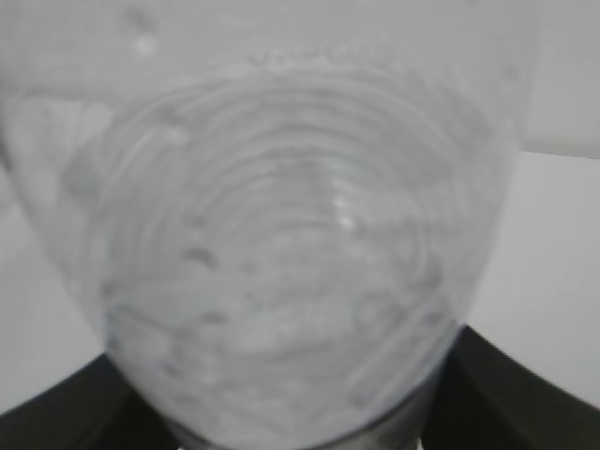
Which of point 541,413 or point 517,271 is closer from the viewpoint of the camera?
point 541,413

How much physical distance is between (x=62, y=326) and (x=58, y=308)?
0.018 meters

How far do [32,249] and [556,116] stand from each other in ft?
1.413

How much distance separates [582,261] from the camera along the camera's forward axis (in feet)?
0.965

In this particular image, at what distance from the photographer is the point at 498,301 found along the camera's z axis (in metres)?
0.275

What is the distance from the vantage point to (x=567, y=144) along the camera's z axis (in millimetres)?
392

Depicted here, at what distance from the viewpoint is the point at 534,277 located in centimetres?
28.7

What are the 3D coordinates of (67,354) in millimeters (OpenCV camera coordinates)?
(-139, 87, 275)

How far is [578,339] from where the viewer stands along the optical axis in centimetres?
24.9

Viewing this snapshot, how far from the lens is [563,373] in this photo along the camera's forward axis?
0.771ft

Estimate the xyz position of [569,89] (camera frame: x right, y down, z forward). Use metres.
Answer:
(0.209, -0.093, 0.362)

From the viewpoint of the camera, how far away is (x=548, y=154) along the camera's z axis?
0.403 m

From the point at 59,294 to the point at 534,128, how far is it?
1.284 ft

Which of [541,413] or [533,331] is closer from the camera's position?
[541,413]

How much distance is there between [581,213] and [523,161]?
74mm

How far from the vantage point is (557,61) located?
0.352 metres

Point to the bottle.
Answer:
[281,253]
